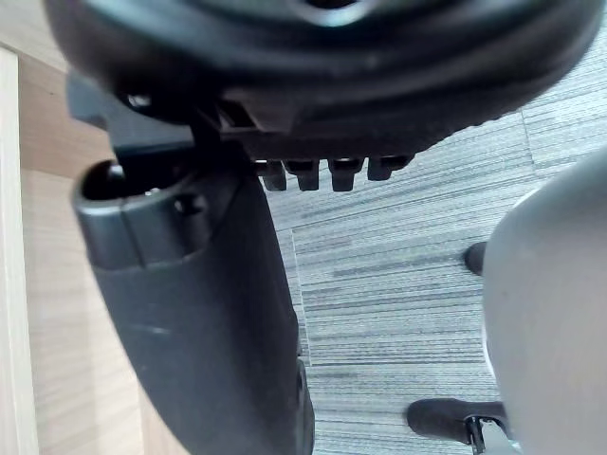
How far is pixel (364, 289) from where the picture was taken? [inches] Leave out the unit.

23.7

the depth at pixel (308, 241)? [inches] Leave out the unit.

25.7

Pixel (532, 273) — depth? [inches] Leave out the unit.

6.8

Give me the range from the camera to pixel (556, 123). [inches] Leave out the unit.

19.8

